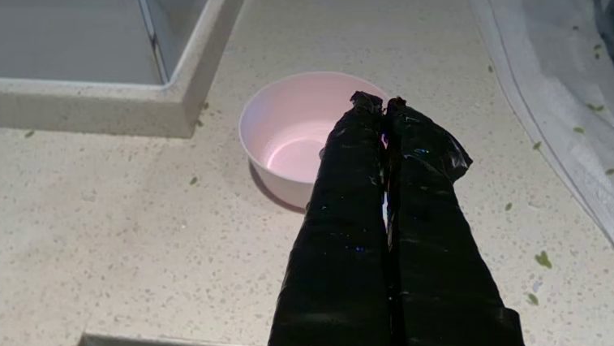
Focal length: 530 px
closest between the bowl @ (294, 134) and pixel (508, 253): pixel (508, 253)
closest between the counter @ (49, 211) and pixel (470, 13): counter @ (49, 211)
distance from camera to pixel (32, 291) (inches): 12.8
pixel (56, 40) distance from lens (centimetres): 37.2
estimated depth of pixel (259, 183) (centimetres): 38.3
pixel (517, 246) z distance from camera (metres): 0.344
